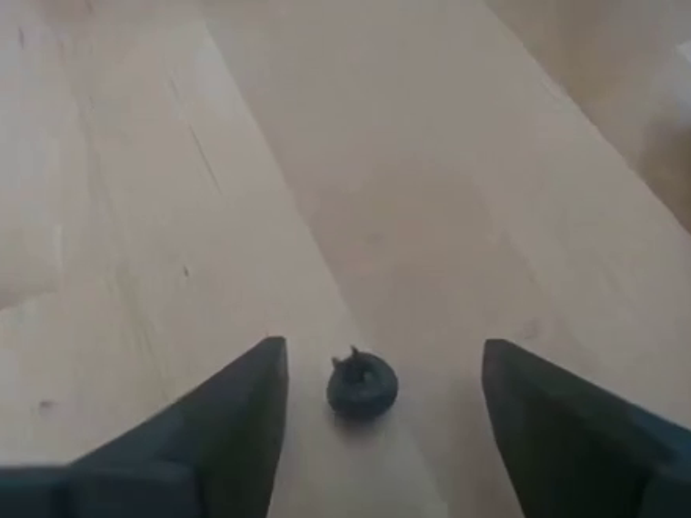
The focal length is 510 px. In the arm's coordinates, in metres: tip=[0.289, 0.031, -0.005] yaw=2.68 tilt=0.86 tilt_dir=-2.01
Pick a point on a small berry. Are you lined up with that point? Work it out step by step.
Small berry: at (360, 385)
Where the gripper would land if lowered vertically: (394, 377)
Error right in the picture ≈ -0.008 m
Error up in the picture ≈ -0.002 m
Picture right, in the arm's axes = (cos(yaw), sin(yaw)) = (cos(2.68), sin(2.68)) = (-0.895, 0.445)
Picture up, in the arm's axes = (-sin(yaw), cos(yaw)) = (-0.445, -0.895)
Move = error right × picture right + error up × picture up = -0.008 × (-0.895, 0.445) + (-0.002) × (-0.445, -0.895) = (0.008, -0.002) m
Goal = tip + move = (0.289, 0.031) + (0.008, -0.002) = (0.297, 0.029) m
Length of the move = √(0.008² + (-0.002)²) = 0.008 m
Lined up (within 0.02 m)? 0.008 < 0.02, so yes
